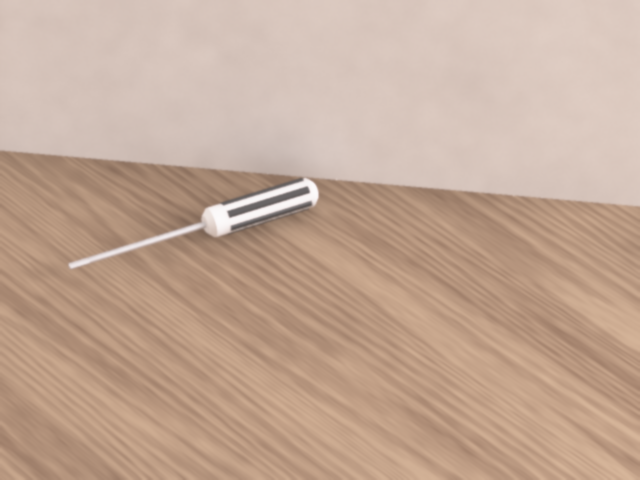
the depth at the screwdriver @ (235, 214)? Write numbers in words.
one hundred twenty-eight centimetres
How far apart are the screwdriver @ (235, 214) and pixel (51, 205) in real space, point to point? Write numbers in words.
ten centimetres
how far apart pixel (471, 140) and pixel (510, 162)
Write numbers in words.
two centimetres
